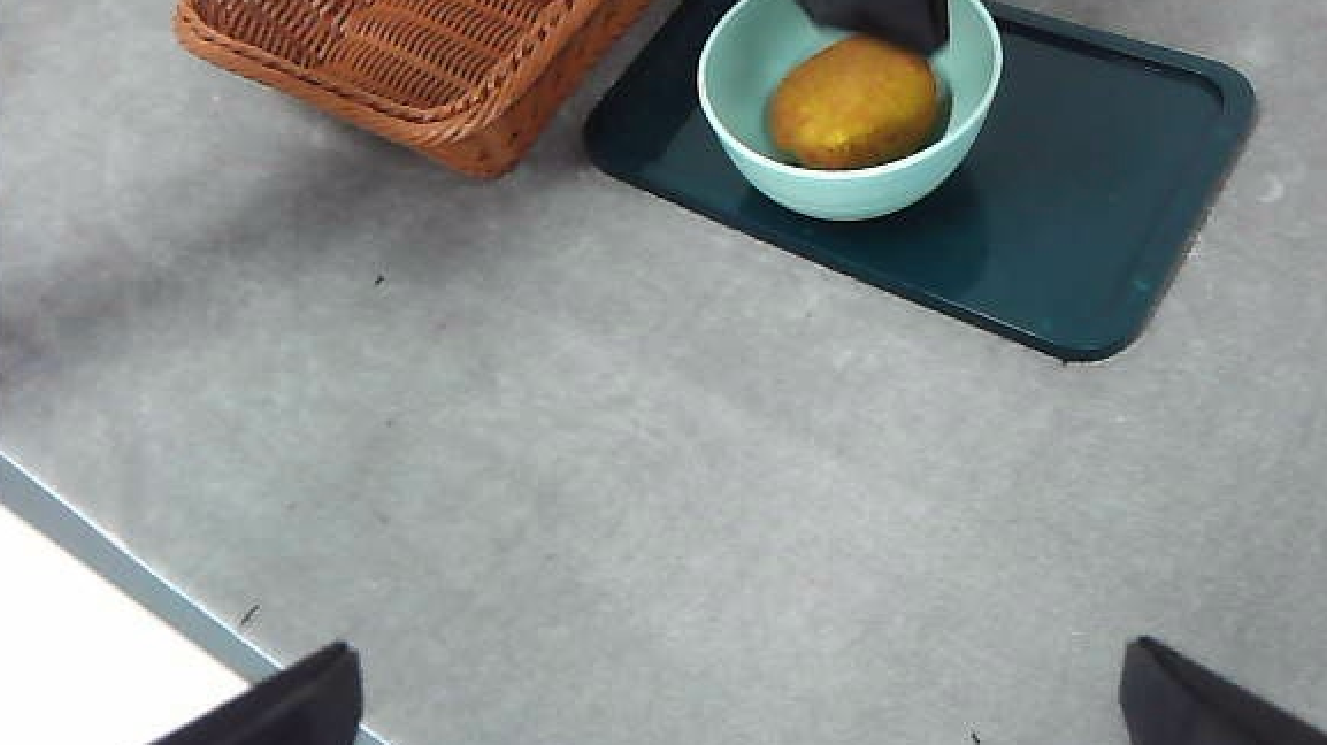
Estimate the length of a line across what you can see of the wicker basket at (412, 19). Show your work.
Actual span: about 20.8 cm
Edges: (175, 26), (626, 26)
Span in pixels = 626 - 175 = 451 px
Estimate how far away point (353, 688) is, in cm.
12.4
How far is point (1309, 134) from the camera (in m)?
0.437
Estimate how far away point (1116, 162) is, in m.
0.440
